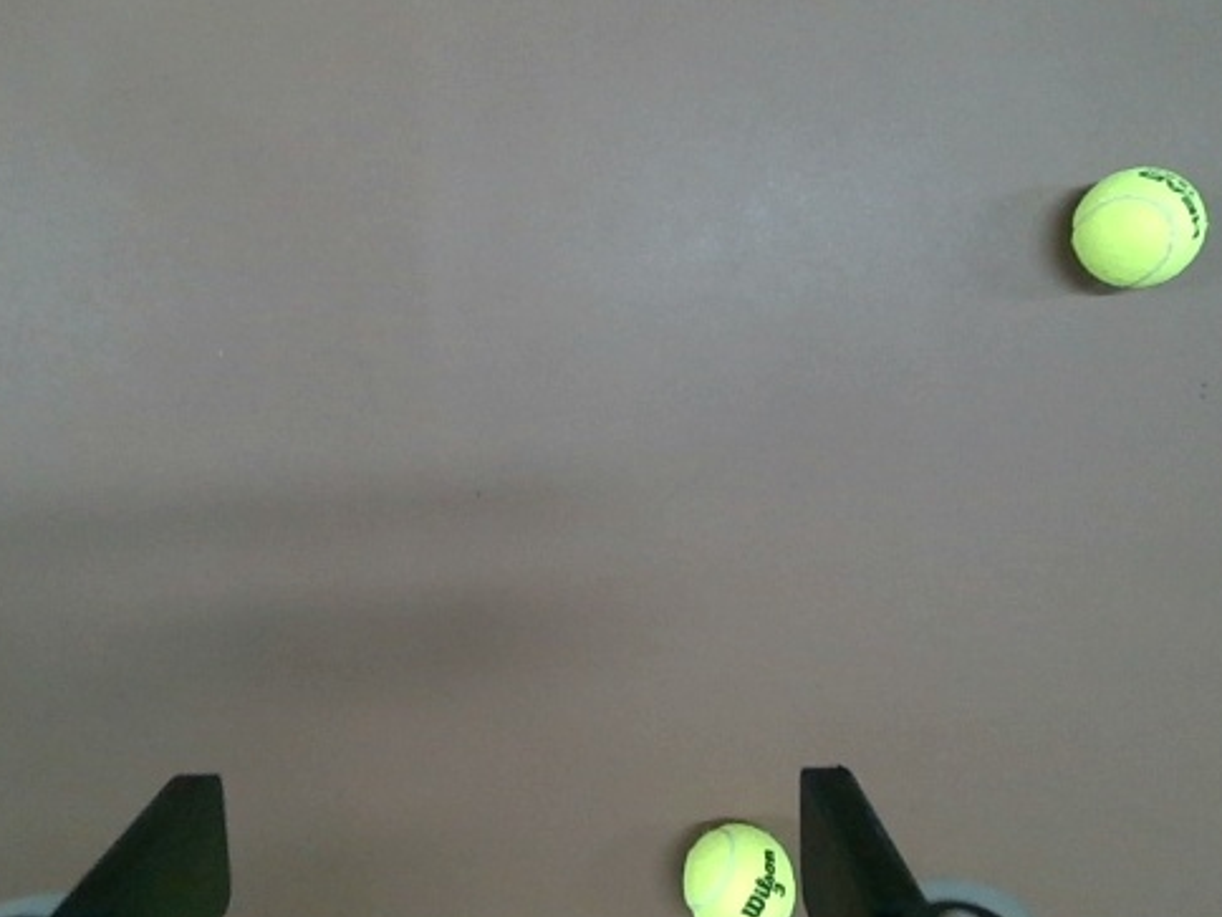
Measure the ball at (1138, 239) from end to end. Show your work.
Actual size ≈ 6.5 cm
Edge pixels: (1138, 167), (1138, 286)
Size in the image = 286 - 167 = 119 px
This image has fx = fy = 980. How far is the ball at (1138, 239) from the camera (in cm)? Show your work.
Distance from the camera = focal length × actual size / size in the image = 980 × 6.5 / 119 = 53.5 cm
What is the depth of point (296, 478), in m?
0.61
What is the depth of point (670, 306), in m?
0.59
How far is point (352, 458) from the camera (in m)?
0.61
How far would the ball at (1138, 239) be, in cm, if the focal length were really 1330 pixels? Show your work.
Distance from the camera = focal length × actual size / size in the image = 1330 × 6.5 / 119 = 72.6 cm
